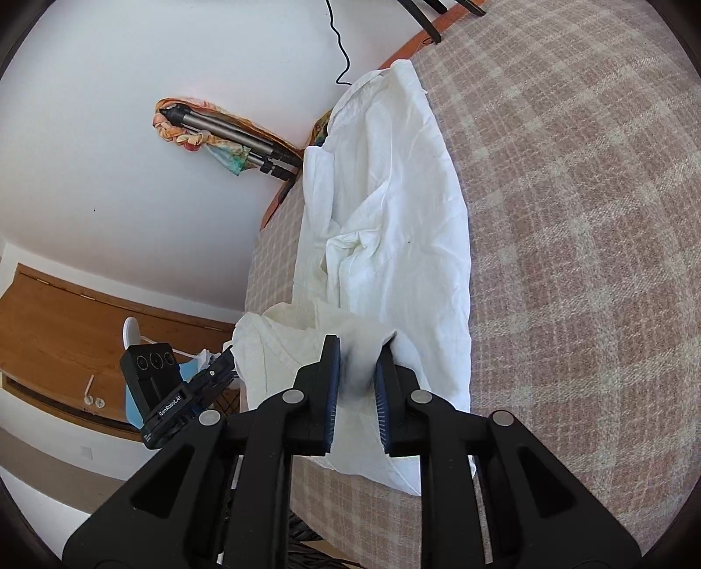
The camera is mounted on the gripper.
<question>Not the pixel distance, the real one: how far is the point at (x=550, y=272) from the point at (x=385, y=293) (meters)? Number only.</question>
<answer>0.12</answer>
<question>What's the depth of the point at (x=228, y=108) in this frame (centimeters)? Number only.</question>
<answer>40</answer>
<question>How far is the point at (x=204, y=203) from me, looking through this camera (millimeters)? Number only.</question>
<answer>679</answer>
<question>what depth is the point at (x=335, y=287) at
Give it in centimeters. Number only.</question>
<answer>22</answer>
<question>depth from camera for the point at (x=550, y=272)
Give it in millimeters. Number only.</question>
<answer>111</answer>
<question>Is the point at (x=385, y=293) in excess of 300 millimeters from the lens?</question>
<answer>No</answer>
